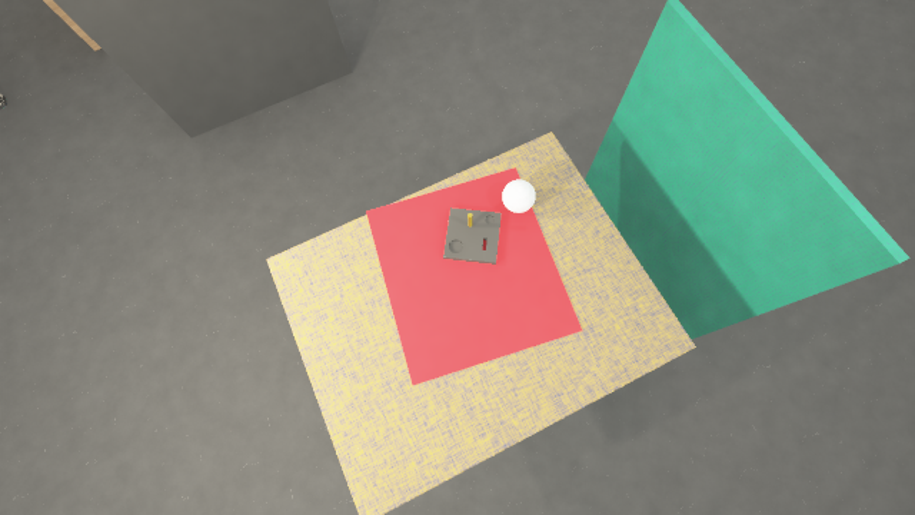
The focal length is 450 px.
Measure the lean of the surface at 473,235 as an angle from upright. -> Around 90°.
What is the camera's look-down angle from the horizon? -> Around 70°.
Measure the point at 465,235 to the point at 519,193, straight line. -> Around 15 cm.
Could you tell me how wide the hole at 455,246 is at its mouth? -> Around 3 cm.
